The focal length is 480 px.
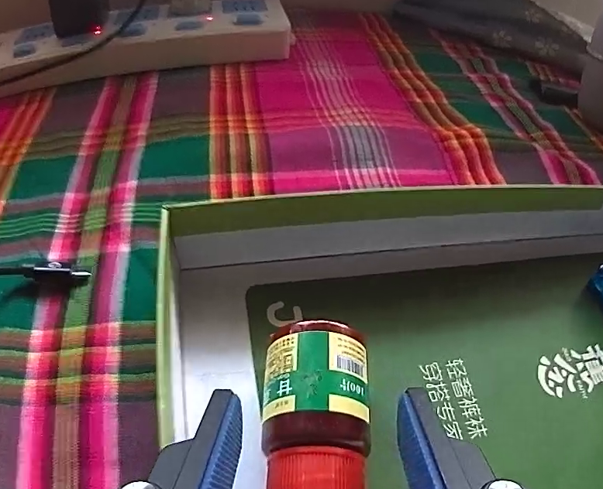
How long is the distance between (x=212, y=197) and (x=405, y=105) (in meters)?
0.148

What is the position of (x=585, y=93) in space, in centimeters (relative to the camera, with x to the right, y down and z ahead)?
(20.9, -11.7, 29.8)

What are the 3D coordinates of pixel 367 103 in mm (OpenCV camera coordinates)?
(41, -90, 292)

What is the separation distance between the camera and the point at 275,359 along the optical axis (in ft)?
0.449

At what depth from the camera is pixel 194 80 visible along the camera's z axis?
29.9 centimetres

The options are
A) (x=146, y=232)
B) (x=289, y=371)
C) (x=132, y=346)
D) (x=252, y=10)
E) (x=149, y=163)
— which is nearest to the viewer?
(x=289, y=371)

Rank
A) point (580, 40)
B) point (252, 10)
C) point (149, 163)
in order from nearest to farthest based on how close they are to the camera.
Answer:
1. point (149, 163)
2. point (252, 10)
3. point (580, 40)

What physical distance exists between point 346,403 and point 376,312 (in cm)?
6.2

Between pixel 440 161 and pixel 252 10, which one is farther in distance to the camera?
pixel 252 10

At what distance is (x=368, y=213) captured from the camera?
0.181 m

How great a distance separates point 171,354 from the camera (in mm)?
140

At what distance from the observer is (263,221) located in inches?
6.95

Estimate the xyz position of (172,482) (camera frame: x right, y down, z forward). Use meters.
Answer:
(-0.025, 0.044, 0.079)

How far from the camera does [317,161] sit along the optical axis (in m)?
0.240

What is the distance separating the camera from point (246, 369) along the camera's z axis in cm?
16.1

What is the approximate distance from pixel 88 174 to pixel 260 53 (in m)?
0.153

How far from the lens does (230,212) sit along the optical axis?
0.562ft

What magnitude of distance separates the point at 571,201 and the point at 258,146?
0.517ft

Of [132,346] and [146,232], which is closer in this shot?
[132,346]

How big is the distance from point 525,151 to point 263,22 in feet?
0.647

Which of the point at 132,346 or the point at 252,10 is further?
the point at 252,10

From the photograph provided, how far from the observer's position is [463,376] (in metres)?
0.164

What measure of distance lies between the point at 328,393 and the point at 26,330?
124 millimetres
